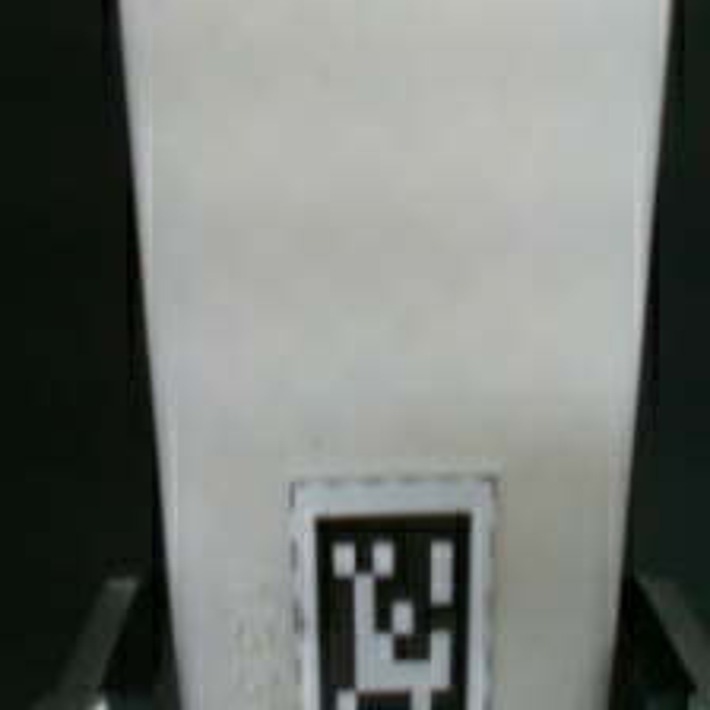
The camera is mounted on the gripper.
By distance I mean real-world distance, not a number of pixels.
How far from point 20,99 is point 14,283?
Looks like 44 millimetres.
How far does point 14,302 lie from the point of view of this shot?
217 millimetres.
Is distance camera to point 14,251 smaller than 90 millimetres?
no
how far away is point 7,179 from point 14,302
The distance is about 30 millimetres.
How far does point 7,137 sit from point 14,251?
Somewhere around 27 millimetres.
